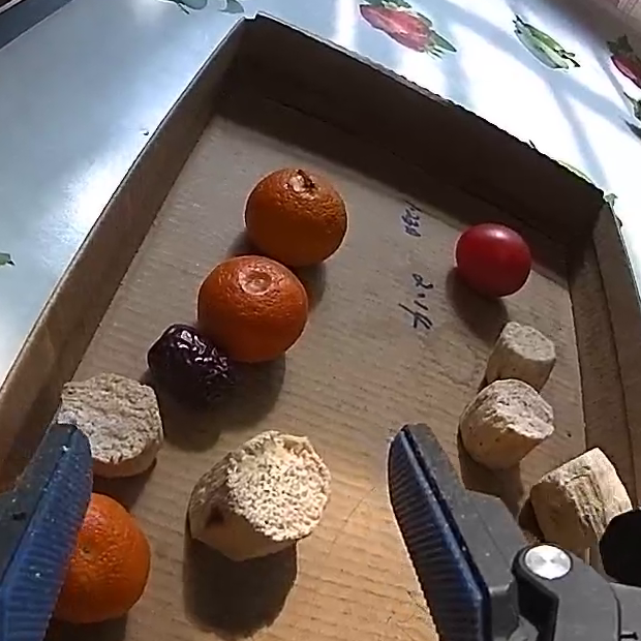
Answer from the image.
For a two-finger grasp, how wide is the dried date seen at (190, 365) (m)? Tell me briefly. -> Around 0.024 m, I'd say.
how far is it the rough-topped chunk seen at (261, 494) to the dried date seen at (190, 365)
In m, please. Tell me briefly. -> Best guess: 0.042 m.
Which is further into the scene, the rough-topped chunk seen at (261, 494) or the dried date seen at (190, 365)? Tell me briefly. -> The dried date is the farther one.
